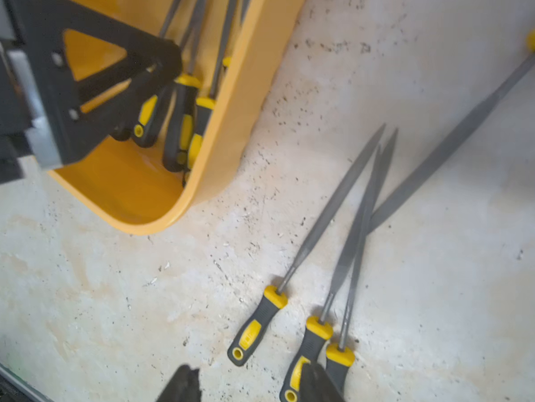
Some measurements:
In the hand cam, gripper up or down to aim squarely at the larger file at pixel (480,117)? up
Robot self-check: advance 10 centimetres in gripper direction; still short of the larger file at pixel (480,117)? no
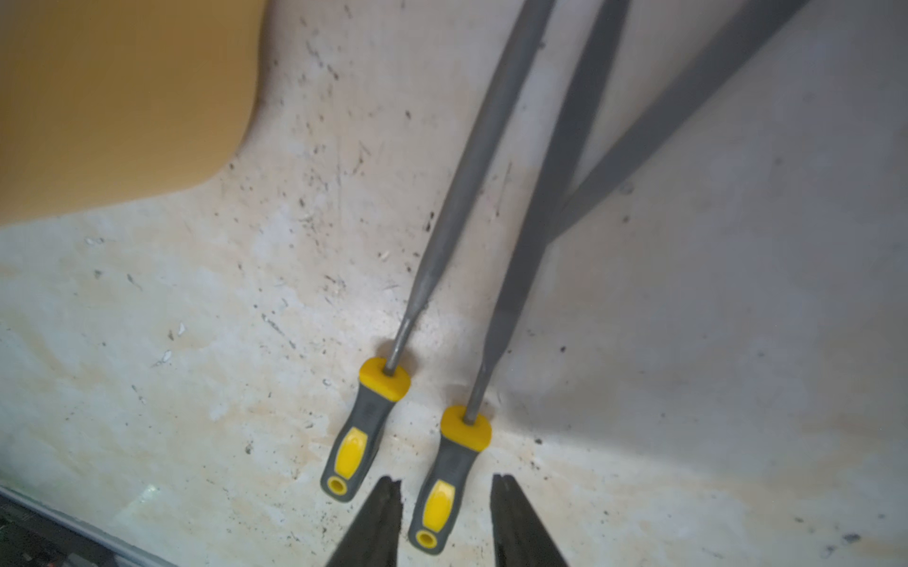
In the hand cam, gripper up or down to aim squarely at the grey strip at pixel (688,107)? up
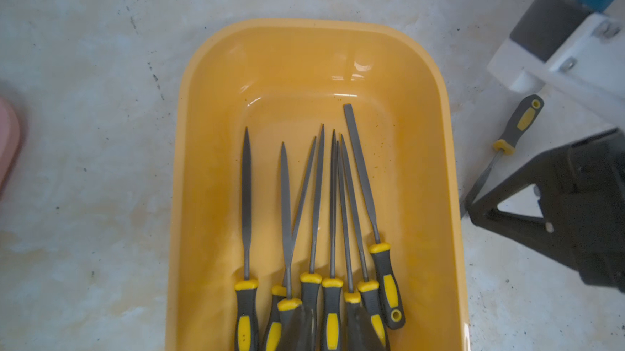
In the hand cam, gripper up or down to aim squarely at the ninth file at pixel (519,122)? up
